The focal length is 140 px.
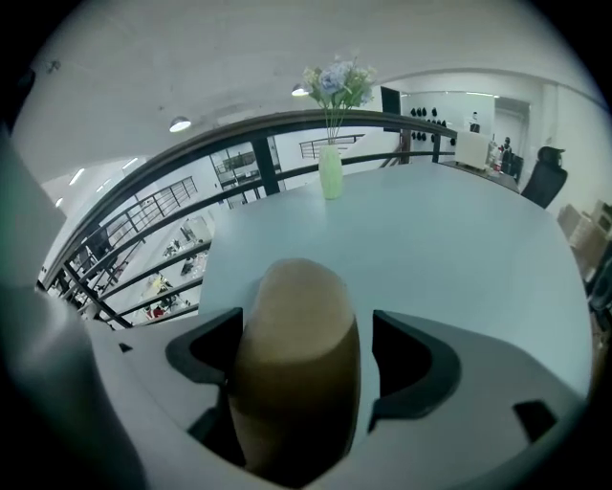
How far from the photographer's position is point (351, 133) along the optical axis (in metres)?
3.93

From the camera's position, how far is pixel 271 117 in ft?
1.49

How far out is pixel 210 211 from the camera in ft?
20.99

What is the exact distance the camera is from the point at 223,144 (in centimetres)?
44.9

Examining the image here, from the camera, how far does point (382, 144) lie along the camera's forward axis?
226.9 cm

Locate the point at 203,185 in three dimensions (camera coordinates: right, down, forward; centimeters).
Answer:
(-518.8, -287.5, 601.4)

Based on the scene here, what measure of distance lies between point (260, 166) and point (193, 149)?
0.916ft

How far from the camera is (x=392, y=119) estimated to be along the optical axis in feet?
1.90

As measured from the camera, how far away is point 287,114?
1.536ft

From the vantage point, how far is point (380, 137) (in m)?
2.31

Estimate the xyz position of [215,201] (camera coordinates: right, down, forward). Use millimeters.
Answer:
(-416, -188, 579)

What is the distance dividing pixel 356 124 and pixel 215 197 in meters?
0.73

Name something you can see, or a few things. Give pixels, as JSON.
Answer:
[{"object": "vase", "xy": [332, 173]}]
